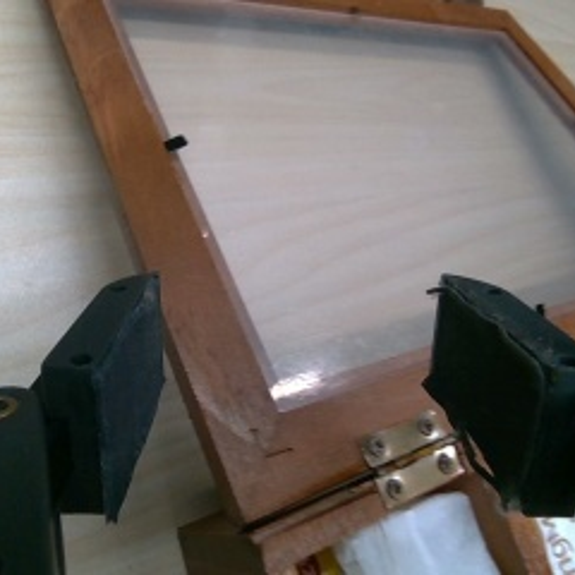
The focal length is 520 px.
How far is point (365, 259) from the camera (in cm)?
20.2
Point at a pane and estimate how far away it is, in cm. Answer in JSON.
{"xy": [396, 164], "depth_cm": 23.1}
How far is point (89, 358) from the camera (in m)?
0.07
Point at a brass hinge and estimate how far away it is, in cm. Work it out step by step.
Pixel: (410, 451)
Edges: (399, 425), (426, 491)
Size in the image = √((426 - 399)² + (491 - 425)²) = 71 px
Actual size ≈ 1.5 cm
Distance from the camera = focal length × actual size / size in the image = 520 × 1.5 / 71 = 11.0 cm
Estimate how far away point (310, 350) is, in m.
0.18
